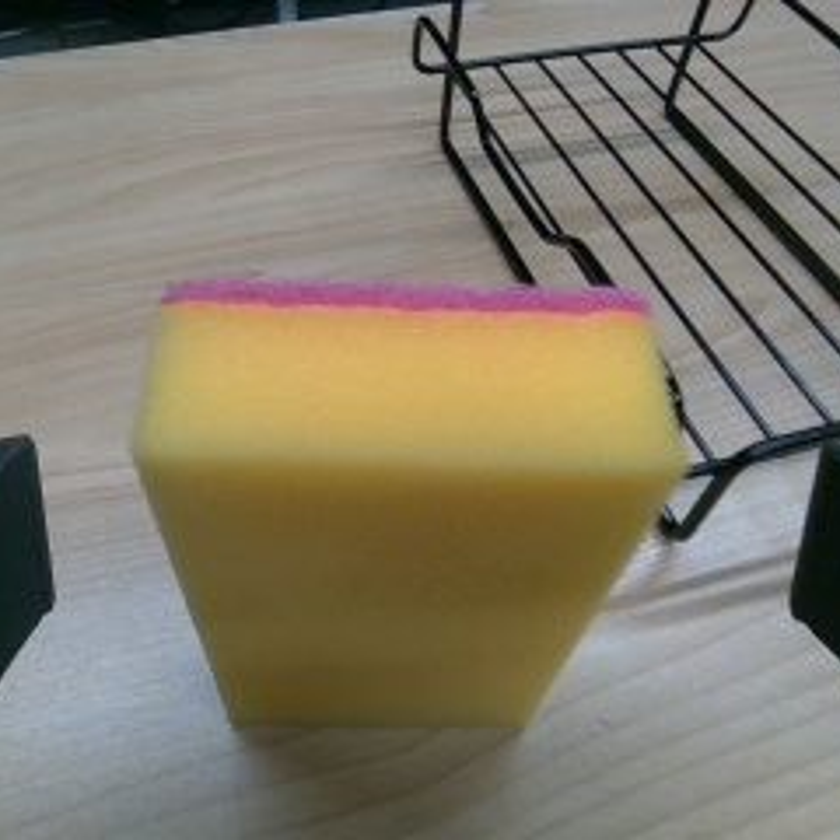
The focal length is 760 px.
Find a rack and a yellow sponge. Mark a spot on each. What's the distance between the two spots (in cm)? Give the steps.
Rack: pixel (757, 246), depth ≈ 28.1 cm
Yellow sponge: pixel (407, 509), depth ≈ 10.3 cm
Difference in the image plane ≈ 16.5 cm
Depth difference = 28.1 - 10.3 = 17.8 cm
Distance = sqrt(difference in the image plane^2 + depth difference^2) = sqrt(16.5^2 + 17.8^2) = 24.3 cm
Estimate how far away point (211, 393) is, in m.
0.100
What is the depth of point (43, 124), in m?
0.323
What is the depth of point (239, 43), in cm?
36.6
